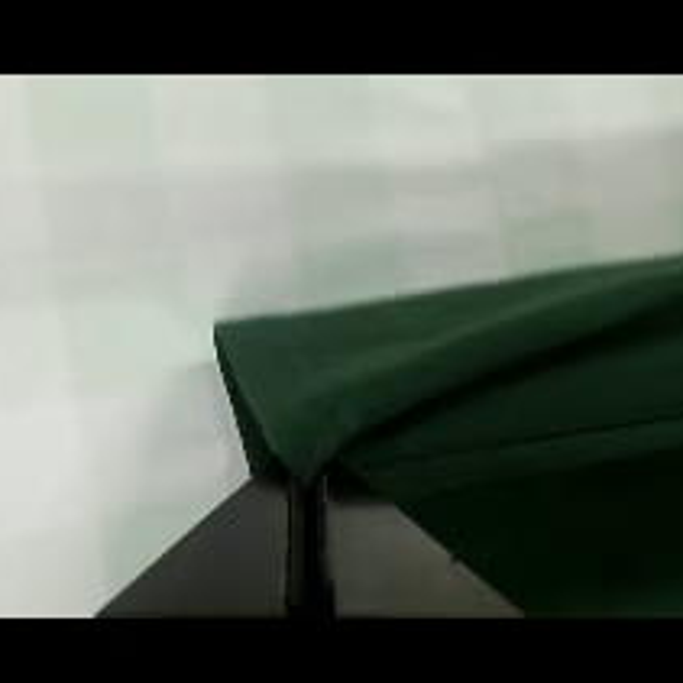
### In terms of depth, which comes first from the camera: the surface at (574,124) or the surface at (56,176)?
Checking the surface at (574,124) against the surface at (56,176), the one with less depth is the surface at (56,176).

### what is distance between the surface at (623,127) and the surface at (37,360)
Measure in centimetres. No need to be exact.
The real-world distance between the surface at (623,127) and the surface at (37,360) is approximately 23 centimetres.

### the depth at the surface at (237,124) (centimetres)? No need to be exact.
The range from the camera to the surface at (237,124) is 26 centimetres.

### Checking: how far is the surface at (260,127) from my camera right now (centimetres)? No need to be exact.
Looking through the camera, the surface at (260,127) is about 27 centimetres away.

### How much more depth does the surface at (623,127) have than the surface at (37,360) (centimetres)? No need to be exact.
Relative to the surface at (37,360), the surface at (623,127) is further back by 7 centimetres.

